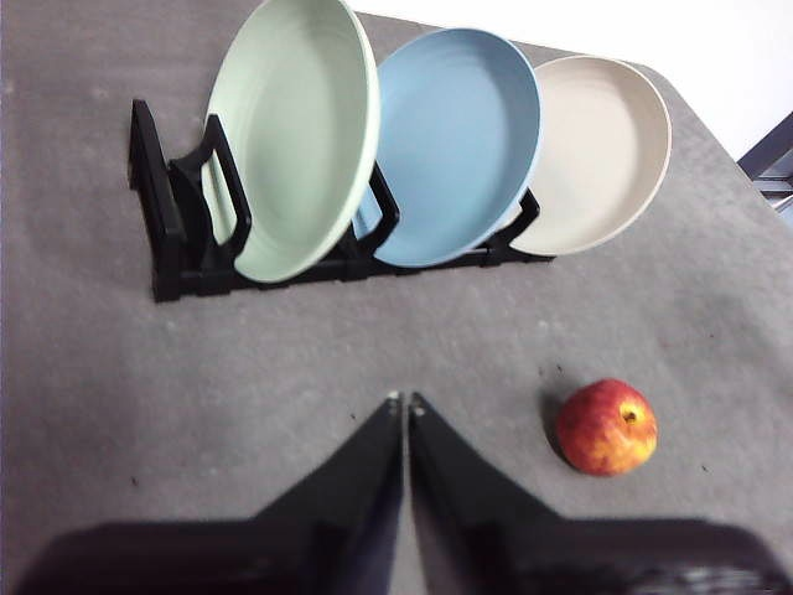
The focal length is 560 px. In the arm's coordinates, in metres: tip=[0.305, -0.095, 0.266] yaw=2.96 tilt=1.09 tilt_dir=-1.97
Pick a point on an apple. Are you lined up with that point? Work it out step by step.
Apple: pixel (606, 428)
Where the gripper would land if it went straight down: below the image
Error right in the image: about 0.248 m
Error up in the image: about 0.137 m
Image right, in the arm's axes = (cos(yaw), sin(yaw)) = (cos(2.96), sin(2.96)) = (-0.984, 0.181)
Image up, in the arm's axes = (-sin(yaw), cos(yaw)) = (-0.181, -0.984)
Move = error right * image right + error up * image up = 0.248 * (-0.984, 0.181) + 0.137 * (-0.181, -0.984) = (-0.269, -0.090) m
New position = tip + move = (0.305, -0.095) + (-0.269, -0.090) = (0.036, -0.185) m
Distance to move = sqrt((-0.269)^2 + (-0.090)^2) = 0.284 m
Lined up (within 0.02 m)? 0.284 >= 0.02, so no
